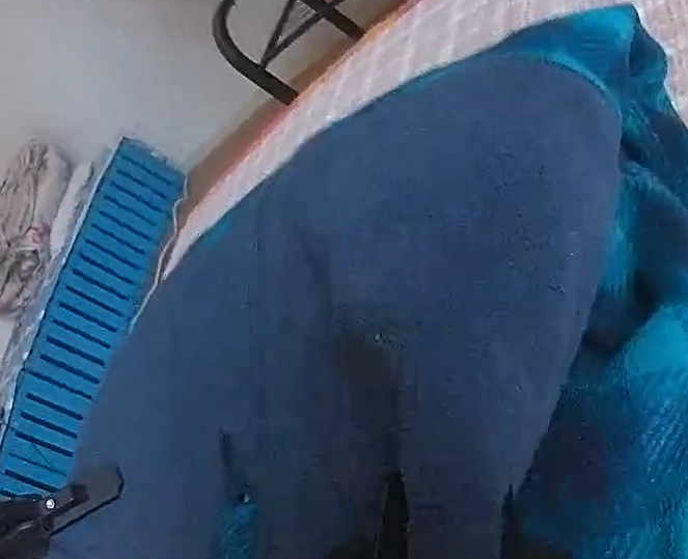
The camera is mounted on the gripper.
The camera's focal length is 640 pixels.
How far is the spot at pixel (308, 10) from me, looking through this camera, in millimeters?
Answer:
Around 1265 mm.
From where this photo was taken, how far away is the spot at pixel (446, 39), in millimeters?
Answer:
Approximately 432 mm.
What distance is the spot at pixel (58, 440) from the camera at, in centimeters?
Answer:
Maybe 172.9 cm.
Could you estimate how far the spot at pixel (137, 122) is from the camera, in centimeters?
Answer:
Maybe 209.8 cm.
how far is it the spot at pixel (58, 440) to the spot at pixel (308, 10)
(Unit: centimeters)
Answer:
Close to 136.7 cm.
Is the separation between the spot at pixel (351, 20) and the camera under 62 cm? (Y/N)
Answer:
N.
